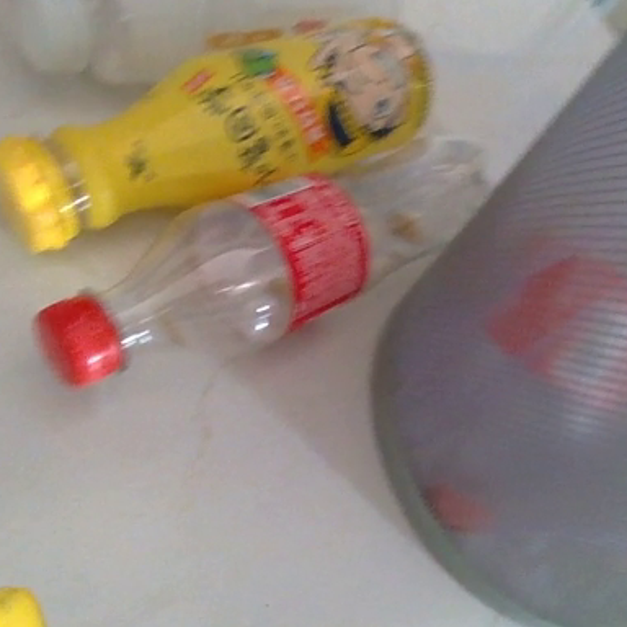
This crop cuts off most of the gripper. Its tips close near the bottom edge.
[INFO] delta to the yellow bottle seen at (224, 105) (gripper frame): left by 6 cm, up by 6 cm and forward by 22 cm
